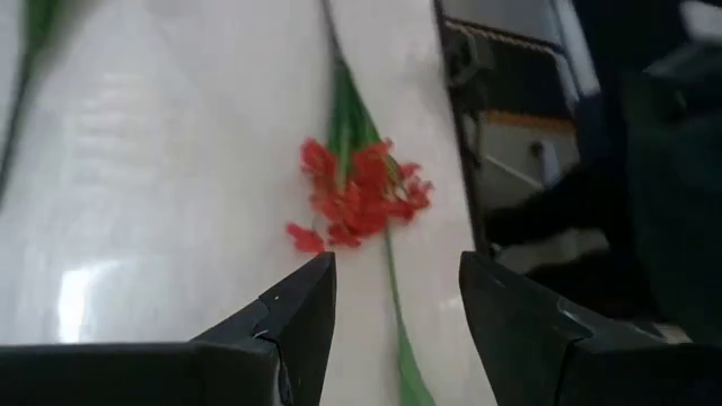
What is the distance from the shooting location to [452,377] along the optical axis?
0.32 m

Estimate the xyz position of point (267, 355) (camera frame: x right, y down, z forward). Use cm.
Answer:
(-1.5, 2.2, 5.5)

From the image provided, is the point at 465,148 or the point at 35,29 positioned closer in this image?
the point at 35,29

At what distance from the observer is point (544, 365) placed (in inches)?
2.56

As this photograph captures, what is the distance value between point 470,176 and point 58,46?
0.37 meters

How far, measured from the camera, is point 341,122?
34.1cm

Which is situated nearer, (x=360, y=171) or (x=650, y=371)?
(x=650, y=371)

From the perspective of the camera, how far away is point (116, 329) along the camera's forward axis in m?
0.24

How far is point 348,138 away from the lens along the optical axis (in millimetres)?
336

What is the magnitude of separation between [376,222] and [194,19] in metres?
0.24

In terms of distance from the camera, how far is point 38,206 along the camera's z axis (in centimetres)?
23.8

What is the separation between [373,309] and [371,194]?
0.10m

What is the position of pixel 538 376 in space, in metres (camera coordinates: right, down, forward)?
(0.032, 0.031, 0.067)

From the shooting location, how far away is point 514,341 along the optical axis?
2.94 inches

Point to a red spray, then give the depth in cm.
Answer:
(361, 194), 29.8 cm

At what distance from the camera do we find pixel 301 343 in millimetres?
71

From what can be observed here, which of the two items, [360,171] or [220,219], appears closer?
[220,219]

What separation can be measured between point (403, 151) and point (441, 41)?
16.6 cm
